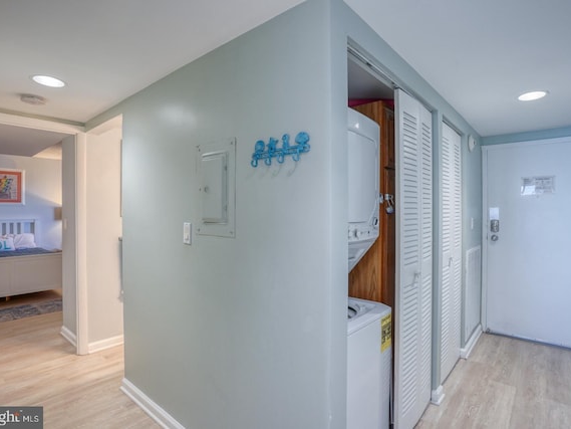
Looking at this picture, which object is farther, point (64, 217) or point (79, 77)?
point (64, 217)

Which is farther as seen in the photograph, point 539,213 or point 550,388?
point 539,213

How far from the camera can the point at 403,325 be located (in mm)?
1671

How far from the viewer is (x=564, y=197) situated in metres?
2.87

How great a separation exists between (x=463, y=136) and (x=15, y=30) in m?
2.97

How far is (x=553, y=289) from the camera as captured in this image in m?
2.94

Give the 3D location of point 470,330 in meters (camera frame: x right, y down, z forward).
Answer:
(1.73, 1.08, 2.95)

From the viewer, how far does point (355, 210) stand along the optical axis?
142 cm

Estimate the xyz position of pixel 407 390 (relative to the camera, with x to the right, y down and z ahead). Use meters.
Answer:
(0.67, 0.95, 1.72)

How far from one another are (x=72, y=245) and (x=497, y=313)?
13.8 feet

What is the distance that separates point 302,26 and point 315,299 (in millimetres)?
1025

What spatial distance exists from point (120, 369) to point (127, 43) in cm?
244

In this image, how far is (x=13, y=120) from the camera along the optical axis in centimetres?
258

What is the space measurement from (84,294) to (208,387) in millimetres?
1892

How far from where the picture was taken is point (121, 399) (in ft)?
7.32

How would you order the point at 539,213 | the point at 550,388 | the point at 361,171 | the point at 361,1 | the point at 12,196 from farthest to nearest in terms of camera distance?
the point at 12,196 → the point at 539,213 → the point at 550,388 → the point at 361,171 → the point at 361,1

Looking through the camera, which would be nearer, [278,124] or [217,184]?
[278,124]

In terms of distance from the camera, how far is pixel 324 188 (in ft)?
3.78

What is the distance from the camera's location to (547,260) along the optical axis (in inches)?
117

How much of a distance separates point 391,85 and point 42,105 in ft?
8.26

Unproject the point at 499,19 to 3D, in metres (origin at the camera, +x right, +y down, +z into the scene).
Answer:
(0.87, -0.80, 1.28)

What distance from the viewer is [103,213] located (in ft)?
10.00

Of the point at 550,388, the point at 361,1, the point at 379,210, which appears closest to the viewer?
the point at 361,1
